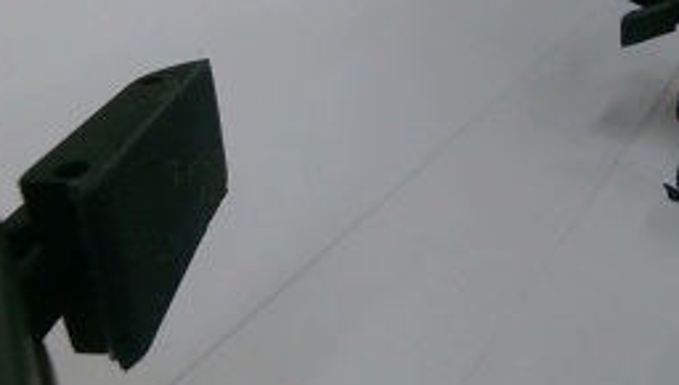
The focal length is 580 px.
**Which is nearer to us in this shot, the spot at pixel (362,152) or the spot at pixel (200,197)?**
spot at pixel (200,197)

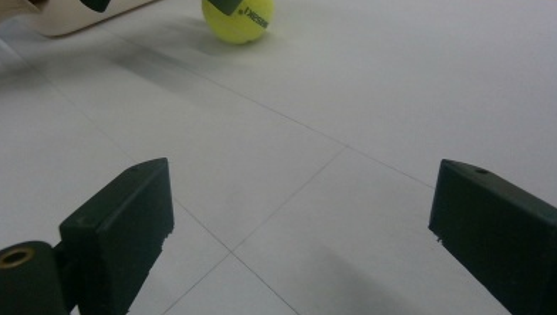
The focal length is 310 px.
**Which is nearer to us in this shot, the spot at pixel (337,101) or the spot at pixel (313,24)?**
spot at pixel (337,101)

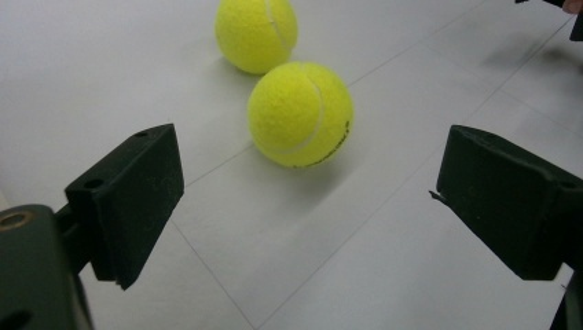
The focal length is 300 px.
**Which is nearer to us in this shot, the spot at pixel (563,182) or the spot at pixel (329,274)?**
spot at pixel (563,182)

